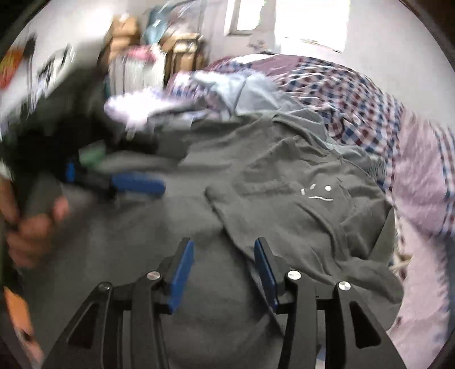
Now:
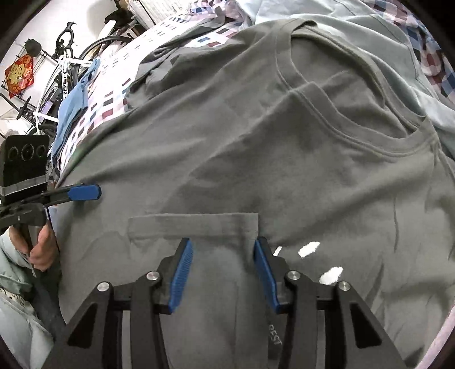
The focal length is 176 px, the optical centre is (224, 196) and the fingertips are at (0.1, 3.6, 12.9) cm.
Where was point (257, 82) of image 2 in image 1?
[260, 138]
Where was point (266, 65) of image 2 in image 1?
[263, 132]
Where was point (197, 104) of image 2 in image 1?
[221, 146]
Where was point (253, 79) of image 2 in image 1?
[257, 137]
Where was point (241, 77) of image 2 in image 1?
[248, 136]
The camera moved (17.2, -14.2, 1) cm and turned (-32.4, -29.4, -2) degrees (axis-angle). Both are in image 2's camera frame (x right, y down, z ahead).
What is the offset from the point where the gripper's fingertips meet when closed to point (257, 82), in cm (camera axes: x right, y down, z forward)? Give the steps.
In image 1: (260, 138)
Lens distortion: large, but it mostly cancels out here
With the camera's turn undone = (260, 138) rotated by (32.4, 29.4, 2) degrees = (461, -92)
Parallax in x = 461 − 257 = 204 px
Pixels from centre = 461 − 224 = 237 px
Depth = (focal length × move right − pixels from centre × move ahead) ÷ parallax = (176 × 17.2 − 237 × 1) ÷ 204 = (3027.2 − 237) ÷ 204 = 2790.2 ÷ 204 = 13.7 cm
Right of the camera ≈ 3.1 cm
Down from the camera ≈ -10.8 cm
Offset = (right, down, depth) − fingertips = (3.1, -10.8, 13.7) − (0.1, 3.6, 12.9) = (3.0, -14.4, 0.8) cm
Between the fingers? no
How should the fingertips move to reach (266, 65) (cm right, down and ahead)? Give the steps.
In image 1: (263, 132)
Lens distortion: large, but it mostly cancels out here
With the camera's turn undone = (263, 132) rotated by (32.4, 29.4, 2) degrees = (480, -119)
Parallax in x = 480 − 266 = 214 px
Pixels from centre = 480 − 224 = 256 px
Depth = (focal length × move right − pixels from centre × move ahead) ÷ parallax = (176 × 17.2 − 256 × 1) ÷ 214 = (3027.2 − 256) ÷ 214 = 2771.2 ÷ 214 = 12.9 cm
Right of the camera ≈ 4.0 cm
Down from the camera ≈ -12.5 cm
Offset = (right, down, depth) − fingertips = (4.0, -12.5, 12.9) − (0.1, 3.6, 12.9) = (3.9, -16.1, 0.0) cm
Between the fingers? no
